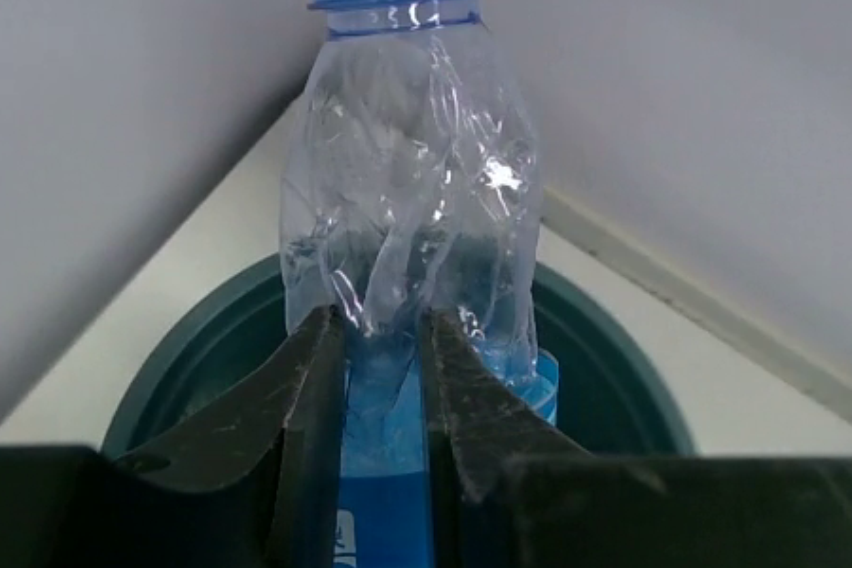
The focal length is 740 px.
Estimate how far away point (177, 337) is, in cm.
27.0
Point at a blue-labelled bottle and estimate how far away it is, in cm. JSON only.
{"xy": [409, 188], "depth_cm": 14.7}
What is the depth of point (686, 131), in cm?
50.8
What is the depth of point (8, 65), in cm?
33.8
